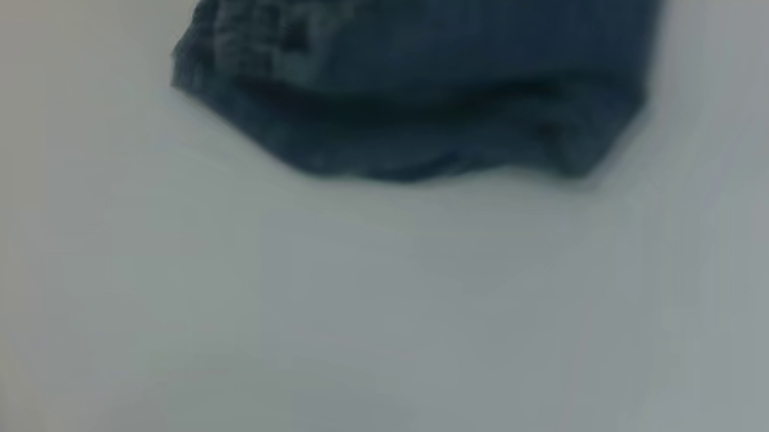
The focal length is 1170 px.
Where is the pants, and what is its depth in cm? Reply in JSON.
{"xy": [433, 12], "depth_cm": 59.4}
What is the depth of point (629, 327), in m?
0.561
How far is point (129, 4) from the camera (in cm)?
70.4
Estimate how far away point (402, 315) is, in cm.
59.5
